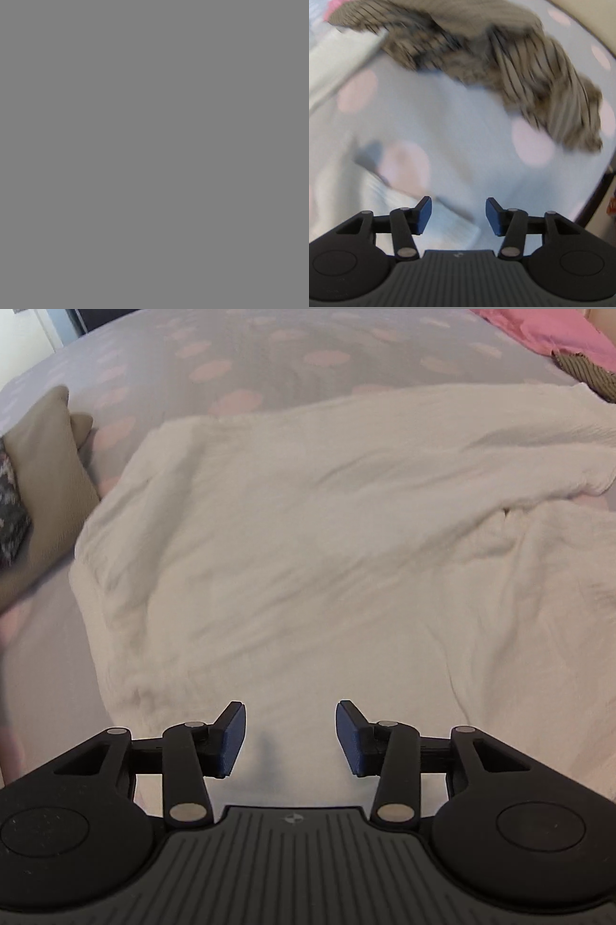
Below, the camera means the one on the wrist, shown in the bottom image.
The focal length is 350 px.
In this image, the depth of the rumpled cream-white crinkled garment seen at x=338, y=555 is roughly 275mm.
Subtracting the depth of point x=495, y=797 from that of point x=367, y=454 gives 268mm.
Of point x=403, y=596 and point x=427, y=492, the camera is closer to point x=403, y=596.
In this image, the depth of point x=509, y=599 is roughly 253mm.
